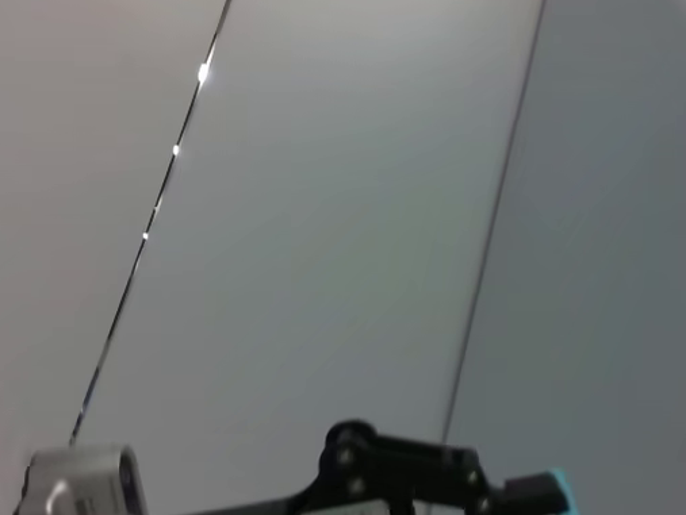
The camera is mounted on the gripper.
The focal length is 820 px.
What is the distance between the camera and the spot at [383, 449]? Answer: approximately 254mm
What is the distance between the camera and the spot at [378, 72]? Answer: approximately 896mm
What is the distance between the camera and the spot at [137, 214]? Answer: approximately 771mm
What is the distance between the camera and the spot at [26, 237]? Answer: approximately 729mm
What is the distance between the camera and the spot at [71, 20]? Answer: approximately 773mm
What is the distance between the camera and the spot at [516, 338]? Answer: approximately 814mm
